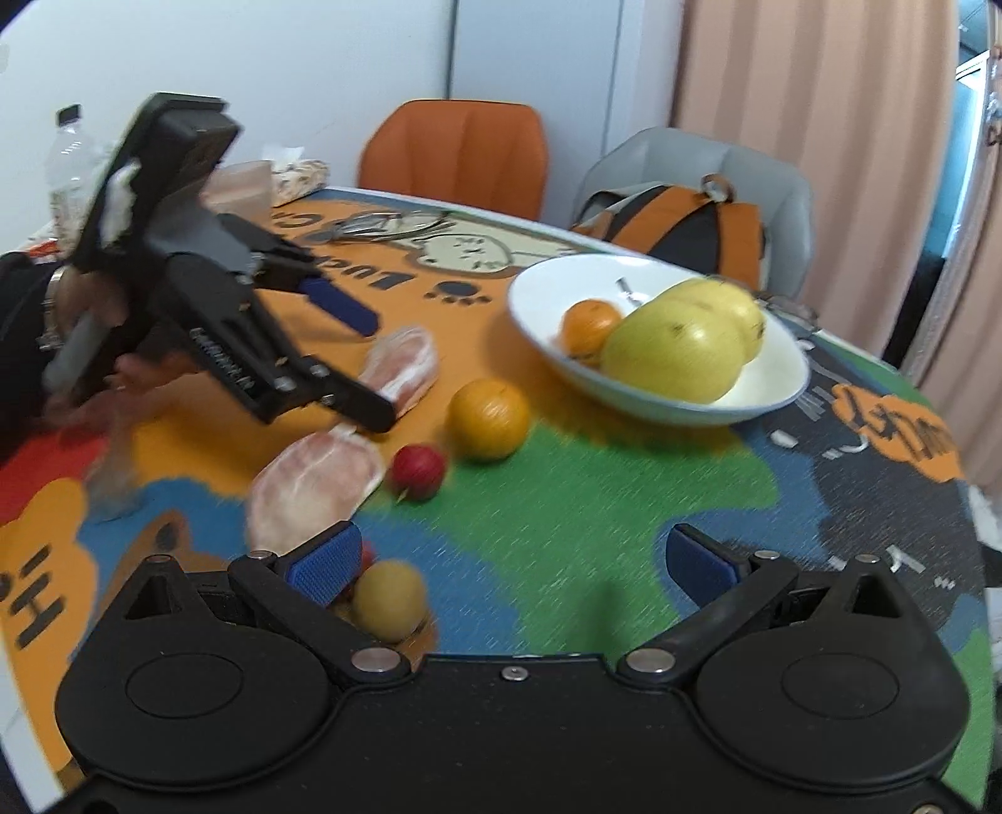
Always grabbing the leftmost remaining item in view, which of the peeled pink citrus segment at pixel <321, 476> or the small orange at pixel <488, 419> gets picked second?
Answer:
the small orange
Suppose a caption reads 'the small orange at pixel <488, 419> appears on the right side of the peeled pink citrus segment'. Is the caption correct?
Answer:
yes
